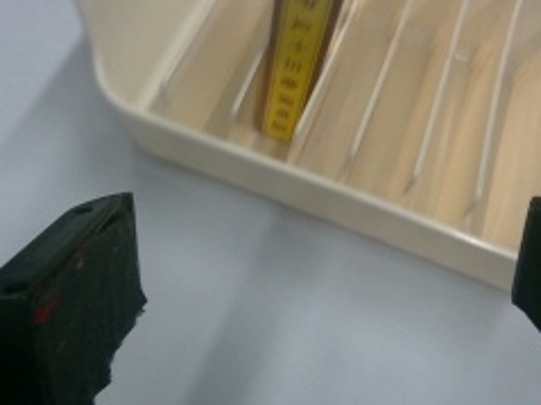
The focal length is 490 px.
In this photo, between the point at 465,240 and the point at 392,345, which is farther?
the point at 392,345

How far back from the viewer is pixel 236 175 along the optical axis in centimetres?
21.6

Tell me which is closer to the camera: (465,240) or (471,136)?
(465,240)

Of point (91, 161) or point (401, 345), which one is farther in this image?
point (91, 161)

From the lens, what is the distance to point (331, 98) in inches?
10.28

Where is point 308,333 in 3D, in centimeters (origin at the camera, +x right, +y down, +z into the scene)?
(1.7, 5.8, 21.7)

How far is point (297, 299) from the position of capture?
22.3cm

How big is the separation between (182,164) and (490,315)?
16.1cm

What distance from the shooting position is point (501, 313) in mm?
227

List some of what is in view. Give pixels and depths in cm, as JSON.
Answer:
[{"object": "cream slotted bin", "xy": [175, 134], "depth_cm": 19.4}]

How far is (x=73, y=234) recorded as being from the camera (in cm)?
8.1

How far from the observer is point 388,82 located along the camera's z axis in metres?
0.265

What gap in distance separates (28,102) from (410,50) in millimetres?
205

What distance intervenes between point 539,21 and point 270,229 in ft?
0.559

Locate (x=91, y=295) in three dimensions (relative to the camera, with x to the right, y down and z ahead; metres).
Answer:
(-0.029, 0.015, 0.079)

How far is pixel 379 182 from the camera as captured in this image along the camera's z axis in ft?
0.799

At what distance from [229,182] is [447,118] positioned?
0.400ft

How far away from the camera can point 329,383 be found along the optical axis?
209 millimetres
